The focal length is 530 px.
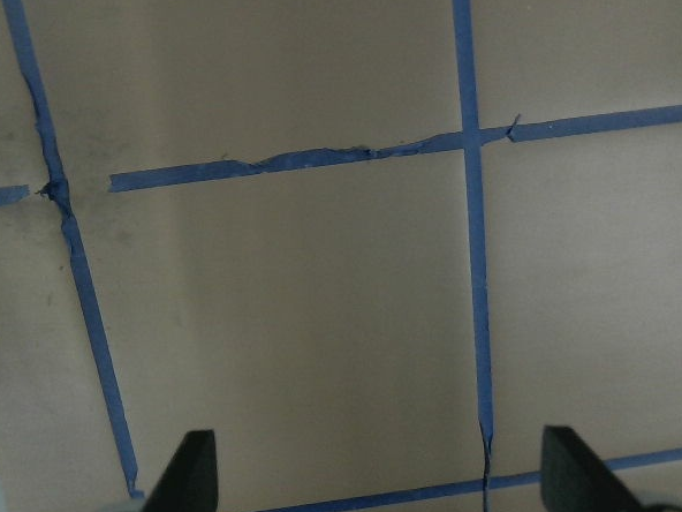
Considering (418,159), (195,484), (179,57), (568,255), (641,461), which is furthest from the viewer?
(641,461)

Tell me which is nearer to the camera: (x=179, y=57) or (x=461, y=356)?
(x=179, y=57)

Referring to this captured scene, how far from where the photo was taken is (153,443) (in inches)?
13.71

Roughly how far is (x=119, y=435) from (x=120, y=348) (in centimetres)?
6.1

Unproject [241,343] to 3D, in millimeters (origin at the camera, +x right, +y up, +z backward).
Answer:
(-62, -54, -334)

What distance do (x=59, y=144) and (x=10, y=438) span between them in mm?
192

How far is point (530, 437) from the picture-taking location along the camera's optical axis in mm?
368

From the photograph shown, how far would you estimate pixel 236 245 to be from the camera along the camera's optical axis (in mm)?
317

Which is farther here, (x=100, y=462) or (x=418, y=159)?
(x=100, y=462)

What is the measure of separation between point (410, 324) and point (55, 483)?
0.255 meters

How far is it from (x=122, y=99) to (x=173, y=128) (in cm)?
3.1

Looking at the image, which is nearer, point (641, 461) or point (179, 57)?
point (179, 57)

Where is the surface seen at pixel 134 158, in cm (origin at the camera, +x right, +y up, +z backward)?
(-11.7, 5.5, -30.0)

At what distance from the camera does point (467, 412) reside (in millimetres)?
359

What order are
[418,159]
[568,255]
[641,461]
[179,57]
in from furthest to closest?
[641,461]
[568,255]
[418,159]
[179,57]

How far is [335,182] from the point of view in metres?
0.312

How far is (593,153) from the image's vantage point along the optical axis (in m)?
0.318

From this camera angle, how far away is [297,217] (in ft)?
1.035

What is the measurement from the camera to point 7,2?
0.274m

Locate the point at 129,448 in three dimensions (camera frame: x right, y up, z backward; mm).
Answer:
(-137, -125, -348)

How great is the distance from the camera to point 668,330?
0.354 meters

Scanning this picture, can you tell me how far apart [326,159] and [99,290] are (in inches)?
6.15

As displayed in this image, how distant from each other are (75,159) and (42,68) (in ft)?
0.165
